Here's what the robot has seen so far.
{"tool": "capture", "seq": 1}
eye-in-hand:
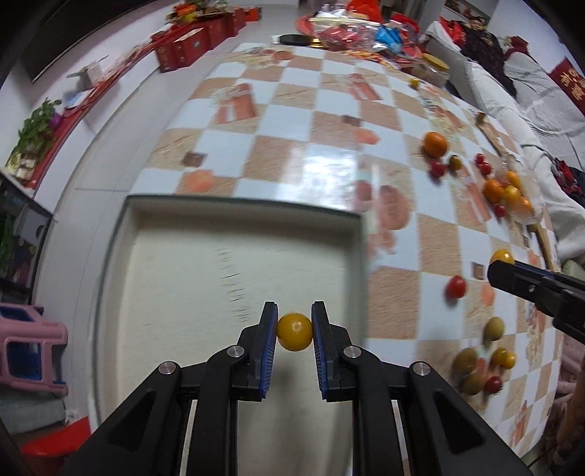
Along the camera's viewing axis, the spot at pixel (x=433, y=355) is 16.9 centimetres out.
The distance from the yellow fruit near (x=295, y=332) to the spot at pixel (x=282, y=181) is 15.5 centimetres.
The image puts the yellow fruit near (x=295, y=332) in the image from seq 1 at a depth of 10.6 centimetres.
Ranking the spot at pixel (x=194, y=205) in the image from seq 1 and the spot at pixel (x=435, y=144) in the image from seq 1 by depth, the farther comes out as the spot at pixel (x=435, y=144) in the image from seq 1.
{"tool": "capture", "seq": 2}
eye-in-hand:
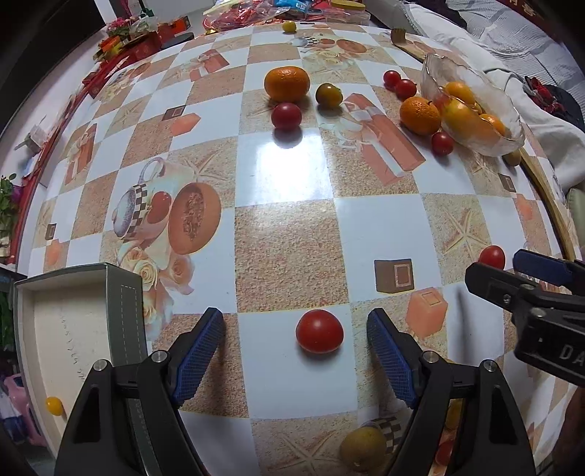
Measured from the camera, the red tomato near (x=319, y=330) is 10.2 centimetres away.
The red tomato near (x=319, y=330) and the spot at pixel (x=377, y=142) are 14.1 centimetres apart.
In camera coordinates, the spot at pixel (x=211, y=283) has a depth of 12.7 centimetres.
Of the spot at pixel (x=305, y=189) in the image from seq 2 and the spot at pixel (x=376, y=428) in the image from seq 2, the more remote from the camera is the spot at pixel (x=305, y=189) in the image from seq 2.
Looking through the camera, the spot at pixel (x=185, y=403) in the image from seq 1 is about 6.2 centimetres away.
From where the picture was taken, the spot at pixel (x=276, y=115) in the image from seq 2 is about 14.3 centimetres away.
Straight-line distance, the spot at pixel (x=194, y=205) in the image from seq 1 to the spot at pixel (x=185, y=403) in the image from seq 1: 15.2 centimetres.
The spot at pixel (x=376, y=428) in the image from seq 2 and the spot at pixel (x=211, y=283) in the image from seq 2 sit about 13.0 centimetres from each other.
